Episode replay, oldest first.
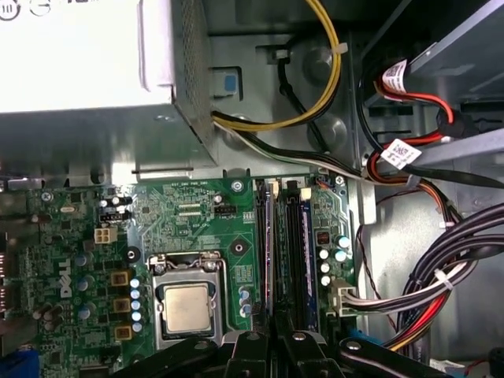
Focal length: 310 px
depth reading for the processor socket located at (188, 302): 21.1 centimeters
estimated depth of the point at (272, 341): 11.9 centimeters
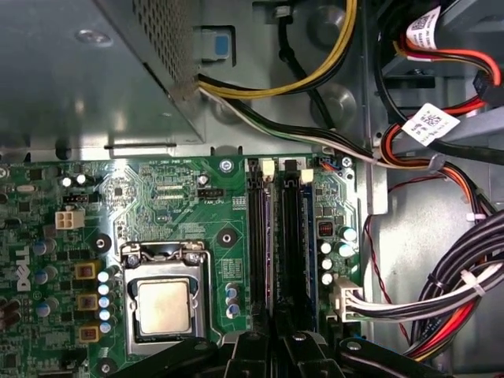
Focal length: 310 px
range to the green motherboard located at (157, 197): 18.6 centimeters
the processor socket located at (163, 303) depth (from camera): 18.1 centimeters
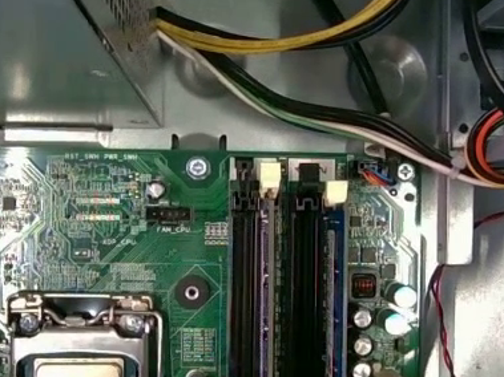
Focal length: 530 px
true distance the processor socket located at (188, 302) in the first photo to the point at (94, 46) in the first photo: 17.3 centimeters
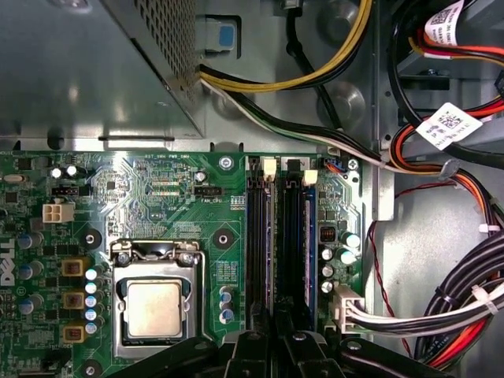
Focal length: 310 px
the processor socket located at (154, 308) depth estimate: 17.1 centimeters
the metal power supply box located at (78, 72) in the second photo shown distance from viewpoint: 7.5 centimeters
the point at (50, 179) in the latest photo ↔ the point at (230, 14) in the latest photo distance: 14.3 centimeters
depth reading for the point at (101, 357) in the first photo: 21.3 centimeters
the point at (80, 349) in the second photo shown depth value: 18.4 centimeters
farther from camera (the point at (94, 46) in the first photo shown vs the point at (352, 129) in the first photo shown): The point at (352, 129) in the first photo shown
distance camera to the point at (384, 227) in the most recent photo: 19.5 centimeters
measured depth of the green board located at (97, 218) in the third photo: 18.0 centimeters
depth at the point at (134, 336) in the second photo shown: 18.1 centimeters
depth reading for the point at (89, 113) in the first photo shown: 8.3 centimeters
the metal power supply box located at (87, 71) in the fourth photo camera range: 7.9 centimeters
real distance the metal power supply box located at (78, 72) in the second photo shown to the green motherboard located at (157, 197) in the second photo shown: 11.7 centimeters
